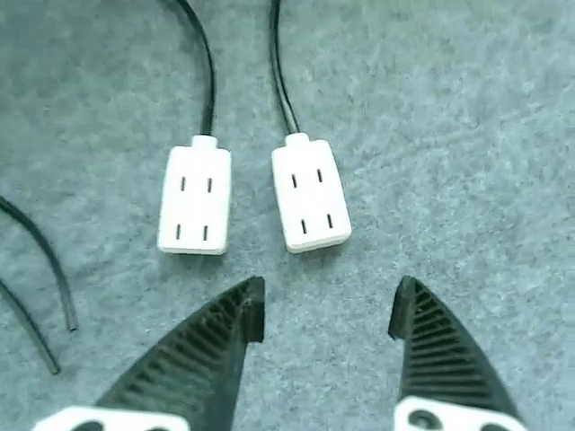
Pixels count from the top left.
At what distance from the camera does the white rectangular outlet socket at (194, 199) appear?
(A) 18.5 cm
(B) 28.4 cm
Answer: (A) 18.5 cm
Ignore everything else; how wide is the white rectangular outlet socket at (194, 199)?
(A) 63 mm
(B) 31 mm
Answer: (B) 31 mm
